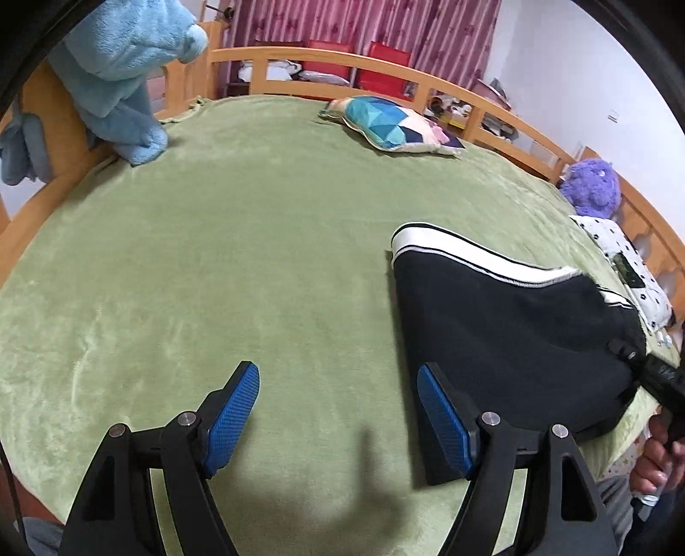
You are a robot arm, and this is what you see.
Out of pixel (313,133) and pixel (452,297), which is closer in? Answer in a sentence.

In the depth comparison of pixel (313,133) and pixel (452,297), the closer one is pixel (452,297).

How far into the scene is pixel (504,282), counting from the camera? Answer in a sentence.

The distance between the lens and pixel (504,282) is 26.5 cm.

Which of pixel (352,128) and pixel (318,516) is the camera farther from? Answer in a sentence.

When pixel (352,128) and pixel (318,516) are compared by camera distance, the farther is pixel (352,128).

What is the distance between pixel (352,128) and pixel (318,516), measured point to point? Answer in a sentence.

The real-world distance between pixel (352,128) and pixel (318,516) is approximately 76.7 cm.

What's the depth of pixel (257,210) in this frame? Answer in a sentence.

The camera sees pixel (257,210) at a depth of 31.2 cm.

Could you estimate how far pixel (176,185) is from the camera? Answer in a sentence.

From where the picture was taken, pixel (176,185) is about 33.0 cm away.

